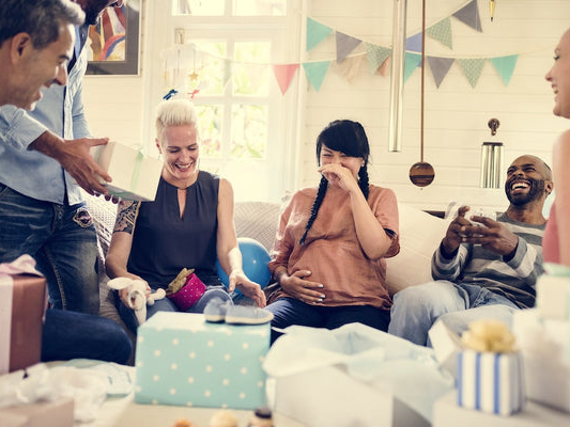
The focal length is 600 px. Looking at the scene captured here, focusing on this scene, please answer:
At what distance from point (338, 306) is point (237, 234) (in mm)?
791

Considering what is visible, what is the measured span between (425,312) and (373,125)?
1888 millimetres

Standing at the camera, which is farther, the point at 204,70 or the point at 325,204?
the point at 204,70

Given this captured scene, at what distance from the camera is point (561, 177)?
3.39ft

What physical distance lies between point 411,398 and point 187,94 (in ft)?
9.49

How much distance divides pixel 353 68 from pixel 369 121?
0.32 metres

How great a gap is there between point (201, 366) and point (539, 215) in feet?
5.34

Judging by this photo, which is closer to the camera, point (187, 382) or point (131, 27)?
point (187, 382)

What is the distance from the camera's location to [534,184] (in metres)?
2.26

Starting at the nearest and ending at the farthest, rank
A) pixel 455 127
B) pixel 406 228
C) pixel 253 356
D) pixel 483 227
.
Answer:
pixel 253 356
pixel 483 227
pixel 406 228
pixel 455 127

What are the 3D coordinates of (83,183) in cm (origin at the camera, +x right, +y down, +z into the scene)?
(-55, -8, 163)

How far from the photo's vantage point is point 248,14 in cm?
367

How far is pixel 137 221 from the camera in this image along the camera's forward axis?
2081mm

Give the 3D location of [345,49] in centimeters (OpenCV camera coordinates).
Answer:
(36, -96, 348)

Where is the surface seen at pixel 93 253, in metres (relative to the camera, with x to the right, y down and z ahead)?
(-0.60, 0.13, 1.87)

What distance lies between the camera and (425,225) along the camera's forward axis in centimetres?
251

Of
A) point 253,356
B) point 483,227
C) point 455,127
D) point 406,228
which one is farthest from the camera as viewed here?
point 455,127

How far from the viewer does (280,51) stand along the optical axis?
11.9 ft

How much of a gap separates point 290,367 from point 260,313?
0.17m

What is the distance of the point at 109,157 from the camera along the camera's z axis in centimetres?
164

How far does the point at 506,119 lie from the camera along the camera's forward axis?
11.3 ft

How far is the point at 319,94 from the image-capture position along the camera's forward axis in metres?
3.56

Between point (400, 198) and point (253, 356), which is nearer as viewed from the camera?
point (253, 356)
